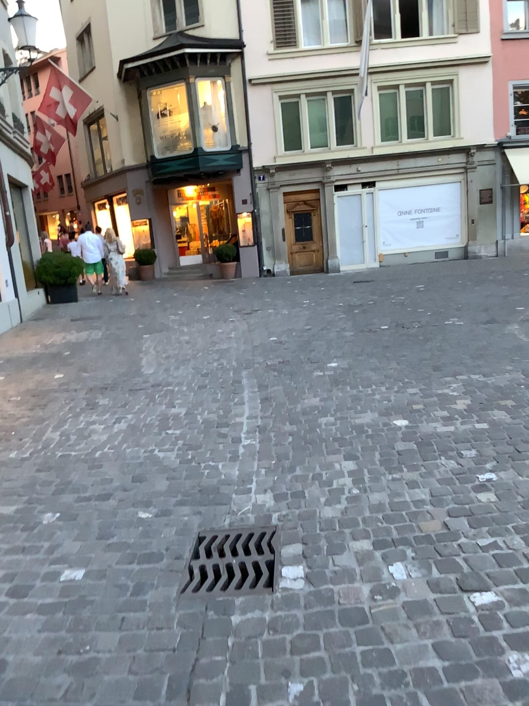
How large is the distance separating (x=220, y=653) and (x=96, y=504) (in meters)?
1.35

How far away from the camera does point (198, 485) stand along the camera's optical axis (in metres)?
3.21

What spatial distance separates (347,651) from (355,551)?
58cm

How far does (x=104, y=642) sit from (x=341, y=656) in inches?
31.2

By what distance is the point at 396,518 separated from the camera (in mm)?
2621

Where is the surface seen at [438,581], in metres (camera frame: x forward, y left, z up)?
(2.12, -0.63, -0.85)

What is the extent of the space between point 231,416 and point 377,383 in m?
1.23

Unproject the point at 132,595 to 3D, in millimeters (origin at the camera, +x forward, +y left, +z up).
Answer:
(2240, 499, -953)

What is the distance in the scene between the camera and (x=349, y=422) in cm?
394

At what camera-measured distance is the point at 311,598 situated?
2.13 m

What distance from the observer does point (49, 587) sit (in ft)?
7.59

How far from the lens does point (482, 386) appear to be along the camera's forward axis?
4.28m

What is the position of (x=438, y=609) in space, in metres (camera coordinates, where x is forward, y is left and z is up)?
(1.98, -0.59, -0.89)

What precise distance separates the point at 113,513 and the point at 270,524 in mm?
796

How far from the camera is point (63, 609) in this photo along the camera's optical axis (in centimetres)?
217

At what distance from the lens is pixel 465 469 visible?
3.02m

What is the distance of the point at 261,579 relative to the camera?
2.31m
